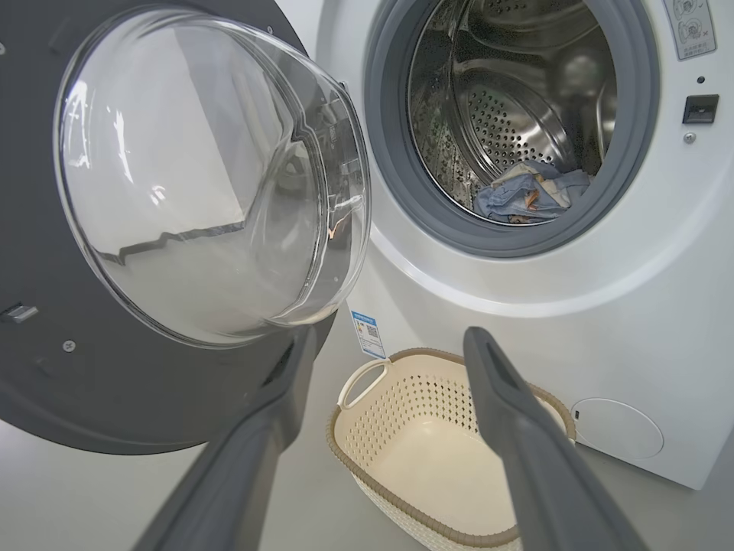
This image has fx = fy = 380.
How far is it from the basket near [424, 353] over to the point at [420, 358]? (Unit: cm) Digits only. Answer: 1.2
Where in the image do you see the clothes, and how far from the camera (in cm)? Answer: [531, 196], 49.4 cm
